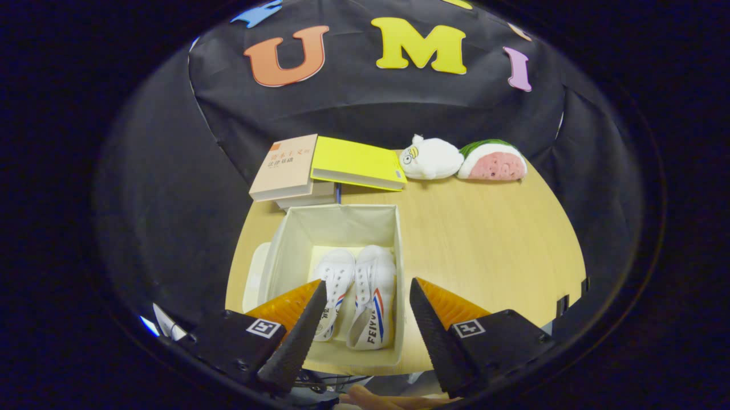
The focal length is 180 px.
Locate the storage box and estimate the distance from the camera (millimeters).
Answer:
(297, 228), 342 millimeters

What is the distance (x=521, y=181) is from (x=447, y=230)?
0.469m

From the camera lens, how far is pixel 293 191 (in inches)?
16.30

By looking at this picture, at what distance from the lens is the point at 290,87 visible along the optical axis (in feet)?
1.561

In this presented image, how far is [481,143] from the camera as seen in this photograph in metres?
0.478

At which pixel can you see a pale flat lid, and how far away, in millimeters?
(254, 275), 369 millimeters

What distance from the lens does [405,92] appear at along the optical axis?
0.546m

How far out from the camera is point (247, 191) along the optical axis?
2.663 ft

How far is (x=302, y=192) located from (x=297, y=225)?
11.6 cm

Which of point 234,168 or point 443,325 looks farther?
point 234,168

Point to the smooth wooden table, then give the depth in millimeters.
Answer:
(485, 240), 405 millimeters

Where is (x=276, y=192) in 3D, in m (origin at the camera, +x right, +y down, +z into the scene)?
(-0.229, -0.049, 0.408)

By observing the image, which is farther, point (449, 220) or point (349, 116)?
point (349, 116)

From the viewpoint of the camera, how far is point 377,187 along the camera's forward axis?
0.500 metres

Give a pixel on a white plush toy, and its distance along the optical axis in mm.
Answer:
[431, 159], 477 mm

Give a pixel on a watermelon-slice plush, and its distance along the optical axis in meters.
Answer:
(493, 162), 0.458 meters

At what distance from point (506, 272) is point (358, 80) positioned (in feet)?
2.678

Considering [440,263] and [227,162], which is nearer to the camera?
[440,263]

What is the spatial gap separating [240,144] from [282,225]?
2.123 ft

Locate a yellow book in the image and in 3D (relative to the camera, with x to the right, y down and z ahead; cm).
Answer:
(357,162), at (-3.6, -15.1, 49.1)

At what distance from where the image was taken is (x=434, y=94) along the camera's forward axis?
55.0cm

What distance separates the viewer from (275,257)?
0.830 ft

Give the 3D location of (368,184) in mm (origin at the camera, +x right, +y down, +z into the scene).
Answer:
(-4, -78, 487)
